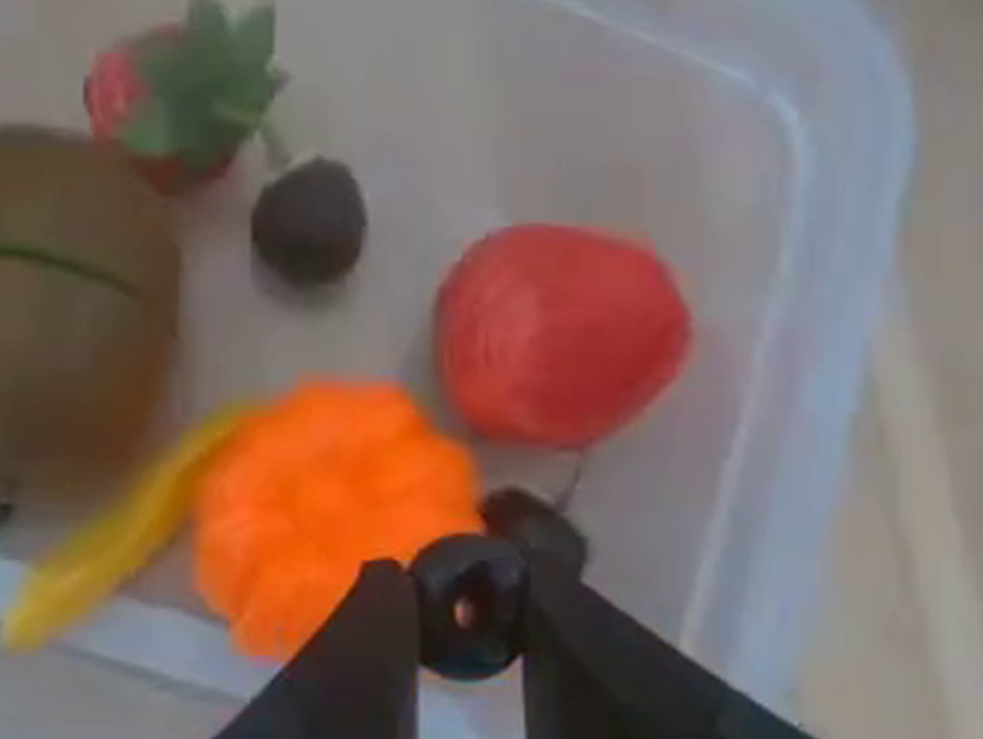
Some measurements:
Operator: Quick one: is the dark berry under 0.01 meters wide?
Robot: No.
Operator: Find which of the small strawberry and the tupperware lies farther from the camera.
Robot: The tupperware.
